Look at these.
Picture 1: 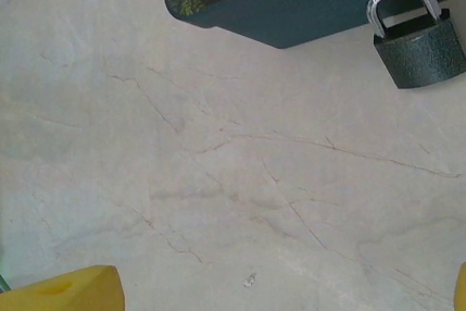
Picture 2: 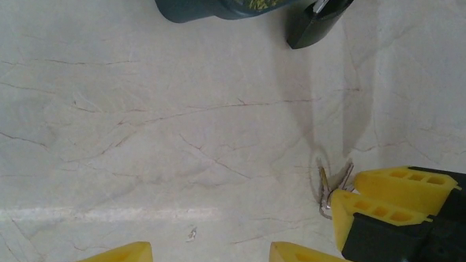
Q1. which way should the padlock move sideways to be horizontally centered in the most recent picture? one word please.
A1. left

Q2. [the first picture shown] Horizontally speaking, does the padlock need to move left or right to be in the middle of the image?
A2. left

